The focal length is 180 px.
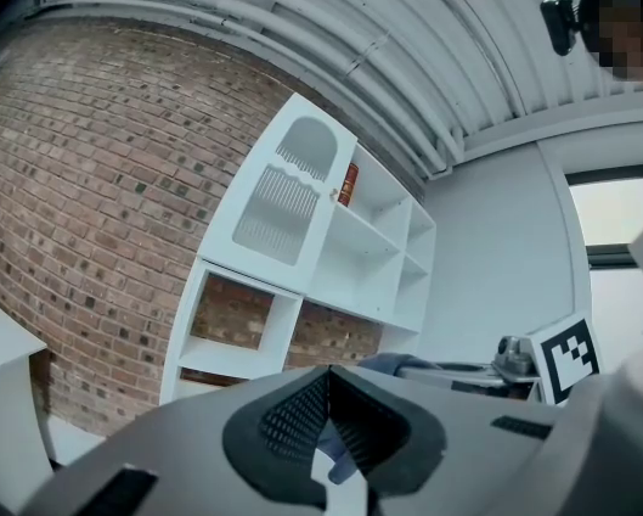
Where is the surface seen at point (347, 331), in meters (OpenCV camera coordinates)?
(0.141, 0.409, 0.961)

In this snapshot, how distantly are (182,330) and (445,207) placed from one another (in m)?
1.77

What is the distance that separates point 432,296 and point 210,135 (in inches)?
62.66

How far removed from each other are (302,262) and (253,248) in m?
0.14

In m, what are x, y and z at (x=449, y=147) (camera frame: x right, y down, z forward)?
(0.894, -0.809, 1.055)

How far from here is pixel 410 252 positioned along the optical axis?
1039mm

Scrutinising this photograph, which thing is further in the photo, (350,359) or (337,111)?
(337,111)

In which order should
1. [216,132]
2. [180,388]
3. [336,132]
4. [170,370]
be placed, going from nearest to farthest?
[170,370] < [180,388] < [336,132] < [216,132]

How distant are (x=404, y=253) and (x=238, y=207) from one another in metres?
0.69

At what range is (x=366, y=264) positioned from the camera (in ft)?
3.02

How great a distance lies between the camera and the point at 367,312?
0.65m

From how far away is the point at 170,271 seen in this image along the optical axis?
577 millimetres

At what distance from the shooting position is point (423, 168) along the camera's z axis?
52.45 inches

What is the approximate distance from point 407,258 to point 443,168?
101.5 centimetres

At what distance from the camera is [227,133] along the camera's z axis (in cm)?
72.9

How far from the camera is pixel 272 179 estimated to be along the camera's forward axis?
49.3 centimetres

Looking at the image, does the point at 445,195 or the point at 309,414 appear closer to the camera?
the point at 309,414

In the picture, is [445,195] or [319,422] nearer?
[319,422]

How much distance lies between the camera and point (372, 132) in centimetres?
127.4

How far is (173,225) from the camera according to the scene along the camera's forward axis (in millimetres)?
596

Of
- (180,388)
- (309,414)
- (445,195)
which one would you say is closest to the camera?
(309,414)

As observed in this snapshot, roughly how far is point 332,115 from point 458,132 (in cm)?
110.0

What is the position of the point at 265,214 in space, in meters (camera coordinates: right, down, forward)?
(-0.148, -0.115, 0.475)
